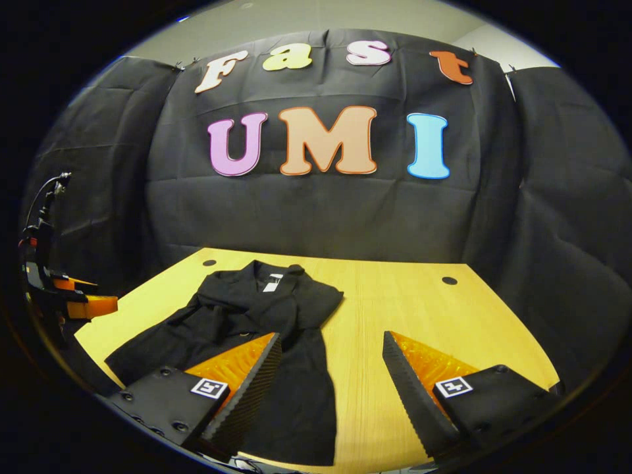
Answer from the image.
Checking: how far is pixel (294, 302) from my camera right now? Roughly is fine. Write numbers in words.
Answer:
Thirty-nine centimetres.
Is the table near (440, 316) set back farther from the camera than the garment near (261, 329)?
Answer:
Yep.
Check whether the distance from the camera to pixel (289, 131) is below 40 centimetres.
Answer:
Nope.
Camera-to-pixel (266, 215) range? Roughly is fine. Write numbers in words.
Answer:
Eighty-six centimetres.
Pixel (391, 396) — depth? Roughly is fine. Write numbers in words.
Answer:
Twenty centimetres.
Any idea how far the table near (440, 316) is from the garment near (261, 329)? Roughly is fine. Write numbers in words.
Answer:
Thirty-six centimetres.
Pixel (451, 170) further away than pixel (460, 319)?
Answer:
Yep.
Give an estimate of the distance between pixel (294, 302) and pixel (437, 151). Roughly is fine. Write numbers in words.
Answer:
Seventy-three centimetres.
